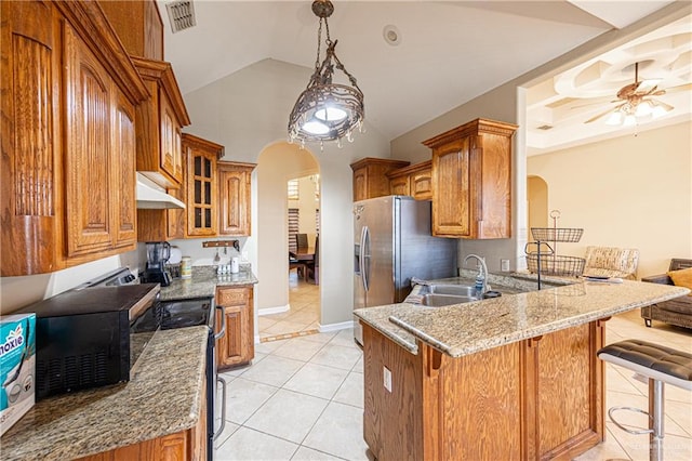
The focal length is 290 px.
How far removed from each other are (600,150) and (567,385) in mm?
5769

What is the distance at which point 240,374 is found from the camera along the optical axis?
116 inches

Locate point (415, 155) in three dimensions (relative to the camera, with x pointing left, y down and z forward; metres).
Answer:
(-0.99, -1.06, 4.05)

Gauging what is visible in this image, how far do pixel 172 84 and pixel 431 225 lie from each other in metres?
2.63

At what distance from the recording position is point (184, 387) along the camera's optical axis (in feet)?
3.43

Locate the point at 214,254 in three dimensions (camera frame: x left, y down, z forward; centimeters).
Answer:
(165, 31, 359)

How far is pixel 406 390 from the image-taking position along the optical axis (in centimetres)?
146

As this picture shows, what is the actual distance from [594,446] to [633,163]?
17.8ft

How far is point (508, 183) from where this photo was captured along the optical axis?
2.73 metres

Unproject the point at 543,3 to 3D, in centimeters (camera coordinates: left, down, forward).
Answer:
(-145, -166, 210)

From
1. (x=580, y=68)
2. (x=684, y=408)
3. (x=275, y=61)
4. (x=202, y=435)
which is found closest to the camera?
(x=202, y=435)

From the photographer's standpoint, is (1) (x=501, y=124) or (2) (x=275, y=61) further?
(2) (x=275, y=61)

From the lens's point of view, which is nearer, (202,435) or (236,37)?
(202,435)

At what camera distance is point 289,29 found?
319cm

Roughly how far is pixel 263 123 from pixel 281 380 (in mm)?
3076

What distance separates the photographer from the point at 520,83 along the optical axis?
2.71m

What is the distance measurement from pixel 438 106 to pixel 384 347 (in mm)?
3060

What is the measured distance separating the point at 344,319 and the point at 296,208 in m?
4.81

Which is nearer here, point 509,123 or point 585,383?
point 585,383

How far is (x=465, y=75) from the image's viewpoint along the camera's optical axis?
2986 mm

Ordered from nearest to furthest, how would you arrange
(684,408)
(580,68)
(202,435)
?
(202,435)
(684,408)
(580,68)

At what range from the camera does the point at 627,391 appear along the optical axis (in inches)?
103

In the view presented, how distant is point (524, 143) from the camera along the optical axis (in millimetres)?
2754
